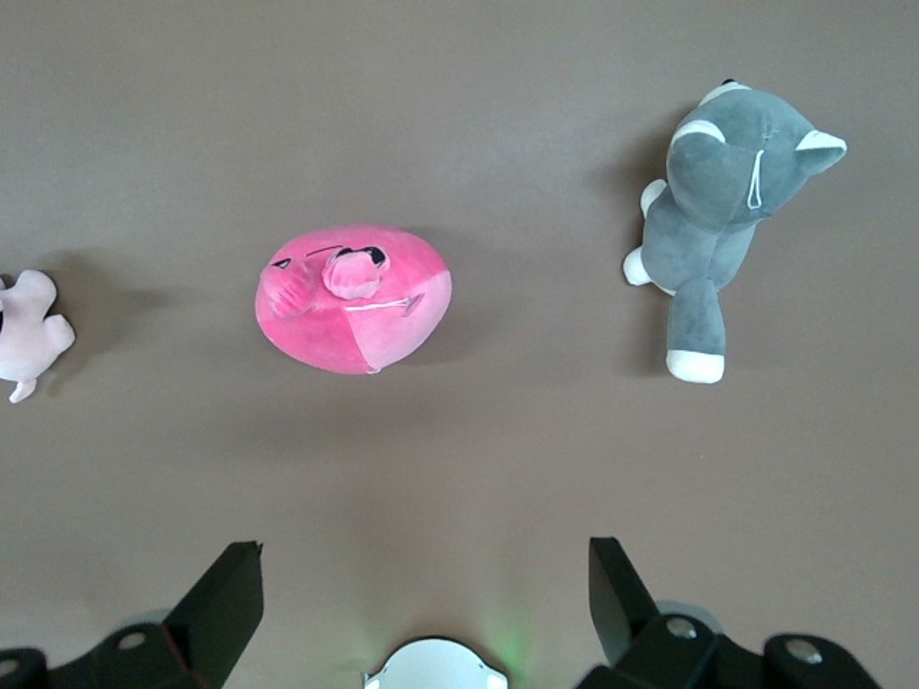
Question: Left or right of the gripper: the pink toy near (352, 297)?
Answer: left

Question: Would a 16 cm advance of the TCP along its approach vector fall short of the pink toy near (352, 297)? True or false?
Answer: true

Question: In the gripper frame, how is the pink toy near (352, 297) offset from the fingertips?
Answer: left by 7.5 cm; up by 6.6 cm; forward by 29.4 cm

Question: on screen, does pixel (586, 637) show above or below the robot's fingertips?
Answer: below

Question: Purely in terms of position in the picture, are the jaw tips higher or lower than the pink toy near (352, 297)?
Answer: lower

